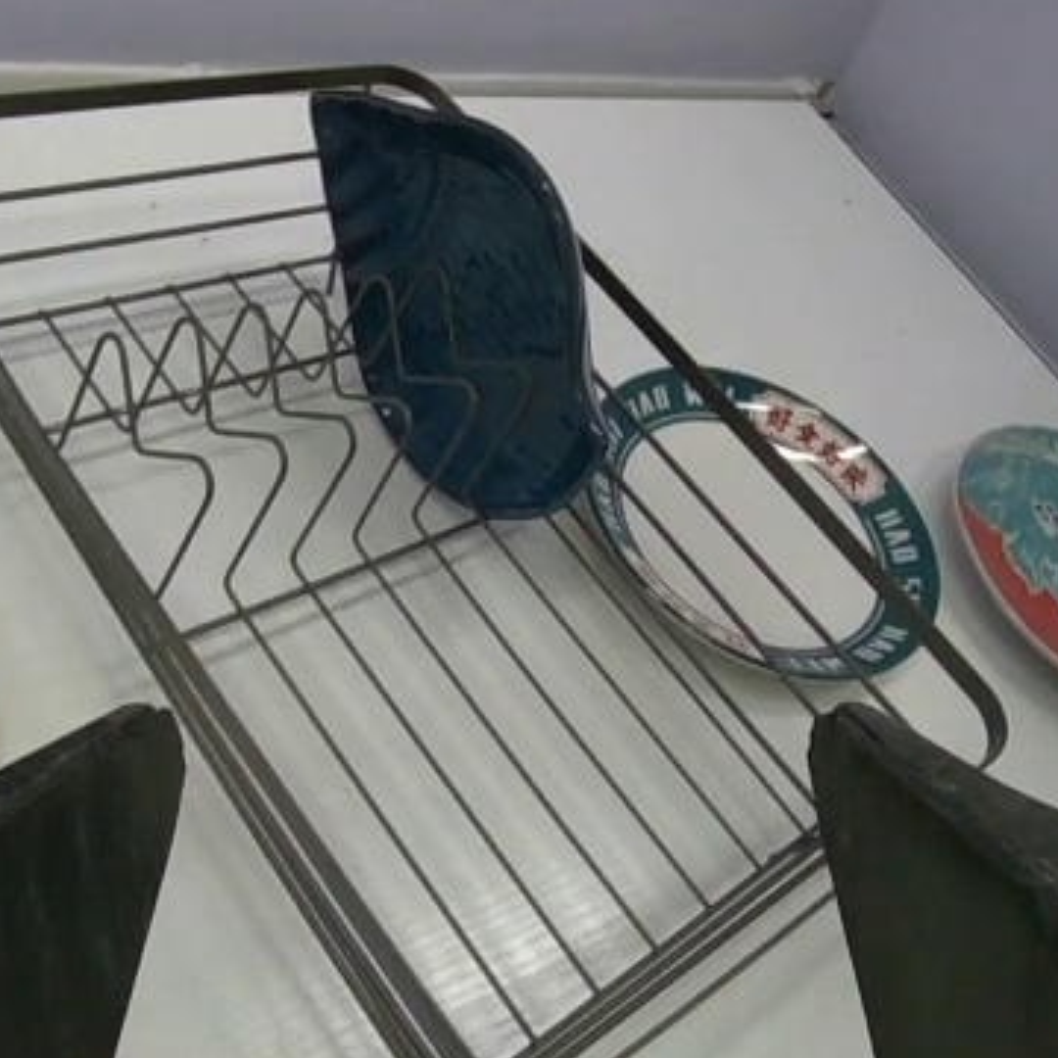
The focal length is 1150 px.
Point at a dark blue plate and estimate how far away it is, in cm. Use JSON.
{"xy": [462, 280], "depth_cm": 47.5}
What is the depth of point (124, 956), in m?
0.131
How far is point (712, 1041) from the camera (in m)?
0.428
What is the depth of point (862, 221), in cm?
83.6
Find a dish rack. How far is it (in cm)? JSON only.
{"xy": [527, 809], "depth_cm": 45.5}
